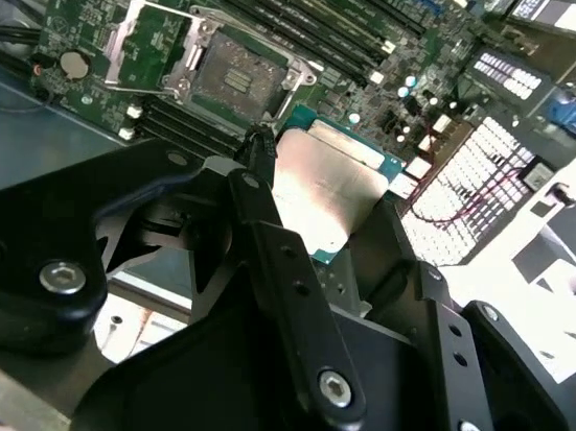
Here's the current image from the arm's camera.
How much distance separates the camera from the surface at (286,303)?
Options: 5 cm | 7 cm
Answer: 7 cm
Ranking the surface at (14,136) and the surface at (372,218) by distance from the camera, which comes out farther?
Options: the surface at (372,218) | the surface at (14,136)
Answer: the surface at (14,136)
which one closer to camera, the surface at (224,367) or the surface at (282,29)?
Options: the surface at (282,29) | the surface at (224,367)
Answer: the surface at (224,367)
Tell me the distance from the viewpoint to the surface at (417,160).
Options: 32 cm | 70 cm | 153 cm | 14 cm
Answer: 32 cm
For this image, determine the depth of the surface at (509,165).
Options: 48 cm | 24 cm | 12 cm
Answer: 24 cm
